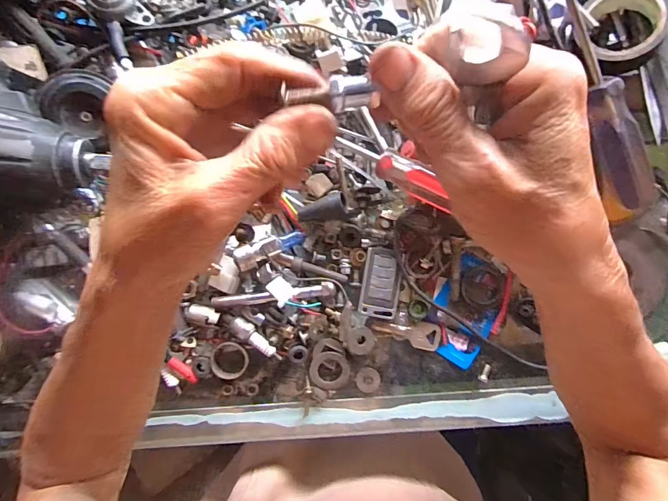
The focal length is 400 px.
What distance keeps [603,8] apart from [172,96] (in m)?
0.312

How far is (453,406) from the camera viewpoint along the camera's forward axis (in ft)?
1.121

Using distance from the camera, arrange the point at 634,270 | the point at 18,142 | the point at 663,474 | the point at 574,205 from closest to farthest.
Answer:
the point at 574,205 → the point at 663,474 → the point at 18,142 → the point at 634,270

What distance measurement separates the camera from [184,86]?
151mm

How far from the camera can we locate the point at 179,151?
15.8 centimetres

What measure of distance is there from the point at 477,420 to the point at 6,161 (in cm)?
40.5

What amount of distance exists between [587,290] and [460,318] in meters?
0.178

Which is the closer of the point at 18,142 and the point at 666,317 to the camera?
the point at 18,142

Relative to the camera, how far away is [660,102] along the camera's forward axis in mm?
275

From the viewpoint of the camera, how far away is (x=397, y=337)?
336 millimetres

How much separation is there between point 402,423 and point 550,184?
0.270m

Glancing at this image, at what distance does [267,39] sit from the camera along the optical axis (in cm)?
32.8

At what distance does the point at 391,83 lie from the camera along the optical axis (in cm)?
14.8

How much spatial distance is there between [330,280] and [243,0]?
0.258m

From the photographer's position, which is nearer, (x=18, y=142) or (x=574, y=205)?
(x=574, y=205)

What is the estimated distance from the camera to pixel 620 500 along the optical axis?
0.785 ft

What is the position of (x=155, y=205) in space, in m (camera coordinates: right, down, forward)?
(-0.068, -0.017, 0.154)

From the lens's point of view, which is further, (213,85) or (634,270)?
(634,270)

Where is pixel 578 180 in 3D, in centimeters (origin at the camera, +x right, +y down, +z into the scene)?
(8.8, -2.5, 14.0)

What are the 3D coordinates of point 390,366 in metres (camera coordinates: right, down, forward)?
(0.048, 0.099, 0.338)

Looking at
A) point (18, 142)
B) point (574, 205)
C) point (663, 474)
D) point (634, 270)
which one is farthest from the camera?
point (634, 270)

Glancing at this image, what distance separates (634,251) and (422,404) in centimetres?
22.0

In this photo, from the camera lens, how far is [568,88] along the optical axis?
13.3 cm
